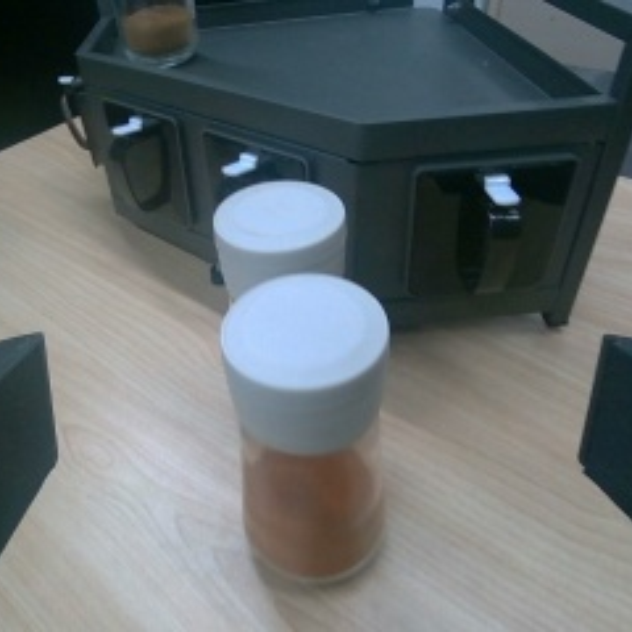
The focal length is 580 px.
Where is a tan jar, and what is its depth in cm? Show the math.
Pixel: (280, 235)
Endpoints: (216, 247), (347, 219)
Size in the image = sqrt((347 - 216)^2 + (247 - 219)^2) = 134 px
Real size: about 6.2 cm
Distance = focal length * real size / size in the image = 580 * 6.2 / 134 = 26.8 cm
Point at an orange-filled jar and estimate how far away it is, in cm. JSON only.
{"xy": [306, 427], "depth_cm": 20.4}
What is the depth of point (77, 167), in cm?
67.1
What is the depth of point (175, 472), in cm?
34.6
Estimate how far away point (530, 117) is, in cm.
30.3
